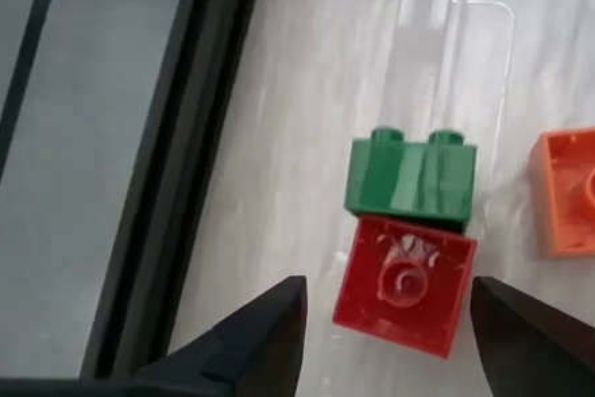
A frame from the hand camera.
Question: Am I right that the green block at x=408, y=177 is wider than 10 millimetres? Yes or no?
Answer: Yes.

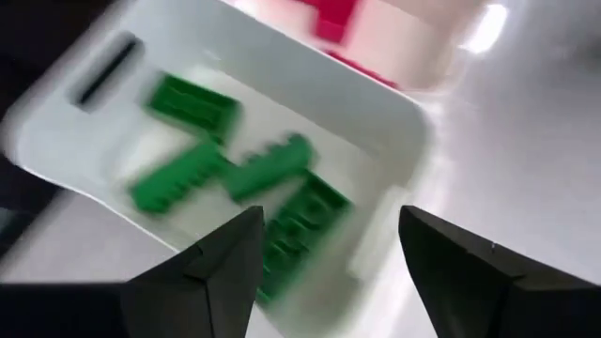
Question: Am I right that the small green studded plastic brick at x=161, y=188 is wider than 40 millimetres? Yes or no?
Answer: No.

